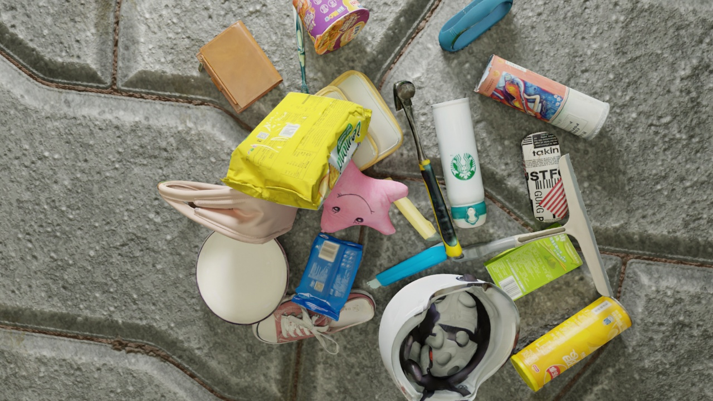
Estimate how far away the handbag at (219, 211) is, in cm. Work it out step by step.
Edge pixels: (157, 185), (291, 228)
Physical span across the line of sight ≈ 24.3 cm
Apparent span = √((291 − 157)² + (228 − 185)²) = 141 px
Focal length ≈ 510 px
Depth = focal length × physical span ÷ apparent span = 510 × 24.3 ÷ 141 = 87.9 cm
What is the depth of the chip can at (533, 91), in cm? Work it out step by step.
Edge pixels: (483, 72), (604, 124)
Physical span across the line of sight ≈ 22.6 cm
Apparent span = √((604 − 483)² + (124 − 72)²) = 132 px
Depth = focal length × physical span ÷ apparent span = 510 × 22.6 ÷ 132 = 87.3 cm
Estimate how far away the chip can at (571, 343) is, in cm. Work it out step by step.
Edge pixels: (521, 377), (622, 306)
Physical span across the line of sight ≈ 22.3 cm
Apparent span = √((622 − 521)² + (377 − 306)²) = 123 px
Depth = focal length × physical span ÷ apparent span = 510 × 22.3 ÷ 123 = 92.5 cm
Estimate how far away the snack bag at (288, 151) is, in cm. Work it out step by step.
Edge pixels: (327, 97), (265, 200)
Physical span across the line of sight ≈ 18.9 cm
Apparent span = √((327 − 265)² + (200 − 97)²) = 120 px
Depth = focal length × physical span ÷ apparent span = 510 × 18.9 ÷ 120 = 80.3 cm
